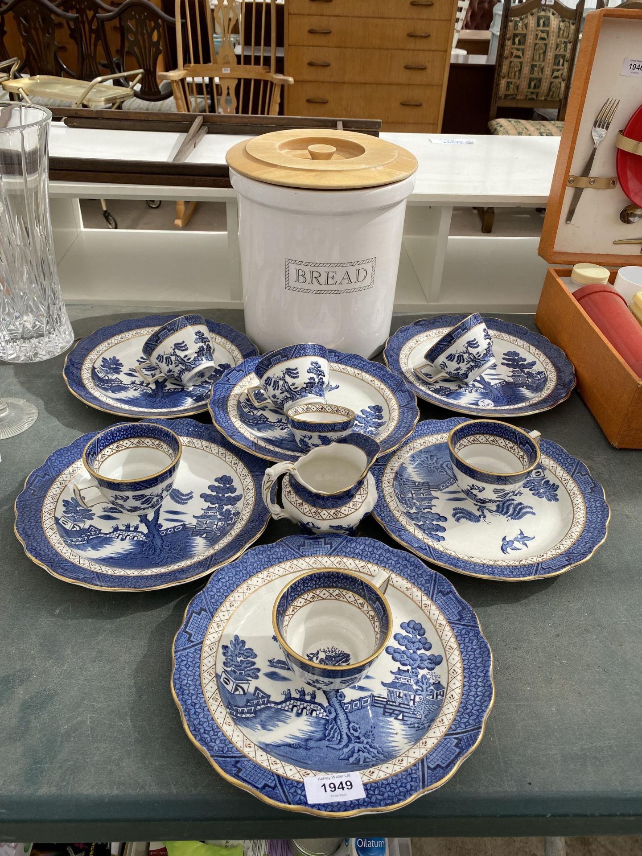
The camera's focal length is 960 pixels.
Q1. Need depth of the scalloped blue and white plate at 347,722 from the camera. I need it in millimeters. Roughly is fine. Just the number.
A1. 808

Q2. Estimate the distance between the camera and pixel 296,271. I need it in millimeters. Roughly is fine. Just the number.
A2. 1091

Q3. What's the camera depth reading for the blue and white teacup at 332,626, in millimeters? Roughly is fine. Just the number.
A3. 844

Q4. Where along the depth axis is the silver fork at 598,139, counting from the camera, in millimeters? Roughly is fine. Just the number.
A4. 1186

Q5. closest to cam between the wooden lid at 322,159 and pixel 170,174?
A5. wooden lid at 322,159

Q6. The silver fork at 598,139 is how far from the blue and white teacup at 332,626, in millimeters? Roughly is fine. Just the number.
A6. 712

